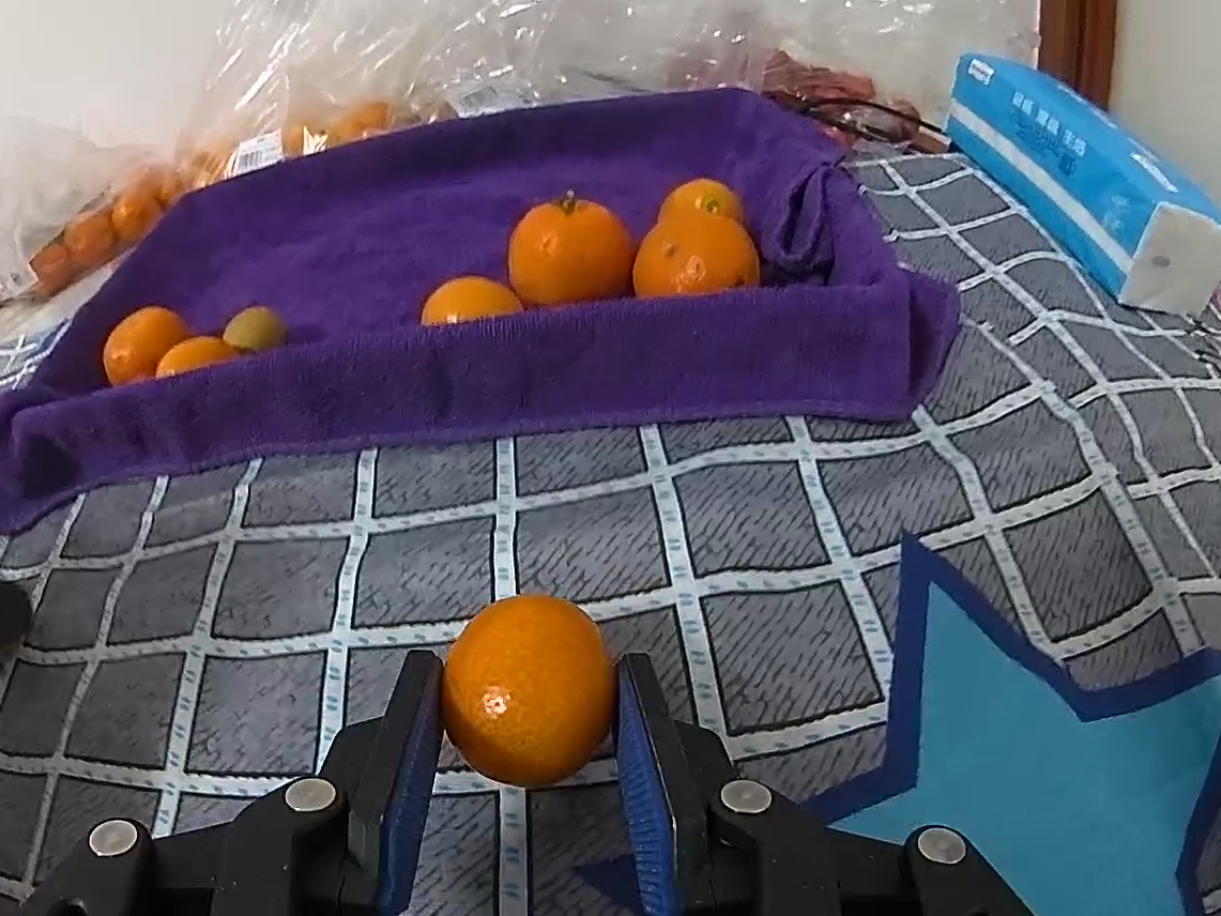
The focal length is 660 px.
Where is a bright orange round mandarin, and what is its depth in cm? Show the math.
Location: (464, 299)
Opposite edges: (423, 306), (511, 291)
Span in pixels = sqrt((511 - 423)^2 + (306 - 291)^2) = 89 px
True span: about 2.7 cm
Depth = focal length * true span / span in pixels = 660 * 2.7 / 89 = 20.0 cm
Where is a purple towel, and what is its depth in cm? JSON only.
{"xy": [346, 237], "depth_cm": 30.2}
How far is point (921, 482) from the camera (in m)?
0.153
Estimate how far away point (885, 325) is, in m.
0.159
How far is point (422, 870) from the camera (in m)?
0.114
